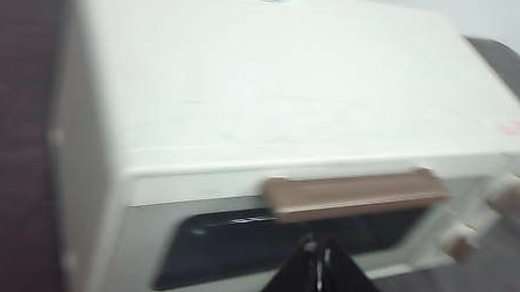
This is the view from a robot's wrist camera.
(1) What distance is the handle from the camera at? Give it in centimeters.
Solution: Around 32.7 cm
(2) Does the handle sit on the left-hand side of the gripper in this picture? (Y/N)
Solution: N
